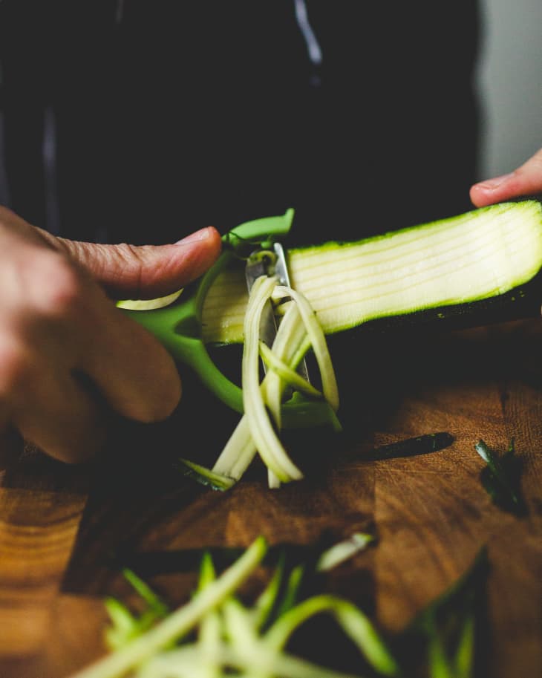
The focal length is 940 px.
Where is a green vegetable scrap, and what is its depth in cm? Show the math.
Position in the image: (503, 477)
Edge pixels: (482, 440), (517, 514)
Size in the image = √((517 − 482)² + (514 − 440)²) = 82 px
Real size ≈ 2.7 cm
Distance from the camera = focal length × real size / size in the image = 940 × 2.7 / 82 = 31.0 cm
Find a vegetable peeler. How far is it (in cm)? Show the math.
Position in the image: (188, 319)
Edge pixels: (223, 236), (239, 411)
Size in the image = √((239 − 223)² + (411 − 236)²) = 176 px
Real size ≈ 6.1 cm
Distance from the camera = focal length × real size / size in the image = 940 × 6.1 / 176 = 32.6 cm
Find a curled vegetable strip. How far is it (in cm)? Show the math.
Position in the image: (275, 383)
Edge pixels: (236, 480), (294, 292)
Size in the image = √((294 − 236)² + (480 − 292)²) = 197 px
Real size ≈ 6.7 cm
Distance from the camera = focal length × real size / size in the image = 940 × 6.7 / 197 = 32.0 cm
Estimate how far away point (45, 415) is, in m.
0.291
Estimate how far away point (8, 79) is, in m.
0.421
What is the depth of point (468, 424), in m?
0.342
